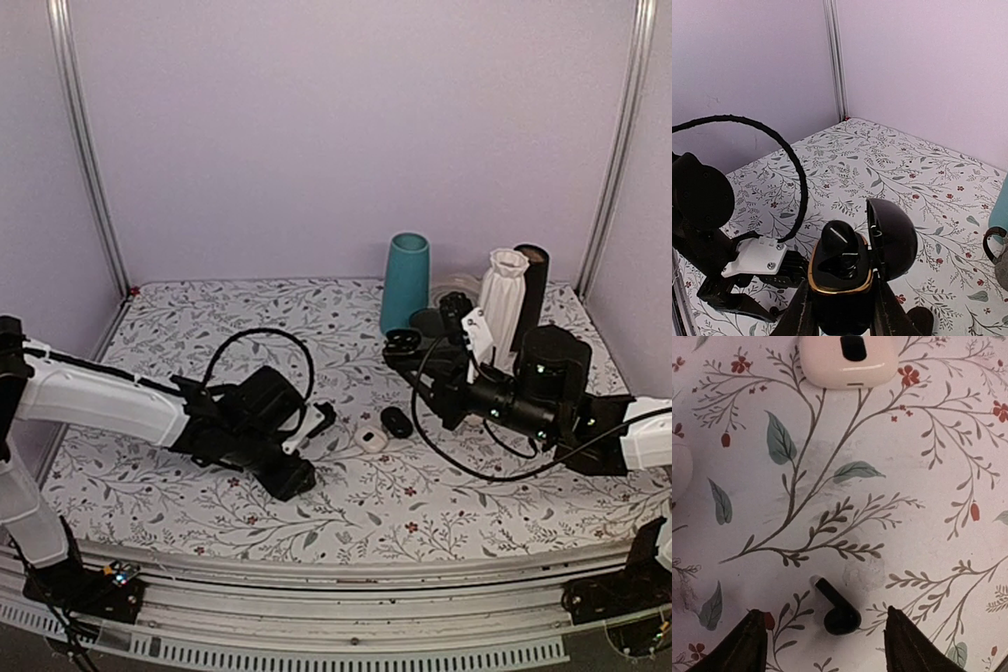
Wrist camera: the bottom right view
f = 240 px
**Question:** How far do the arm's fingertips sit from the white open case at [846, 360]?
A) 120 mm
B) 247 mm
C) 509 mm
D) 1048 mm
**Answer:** A

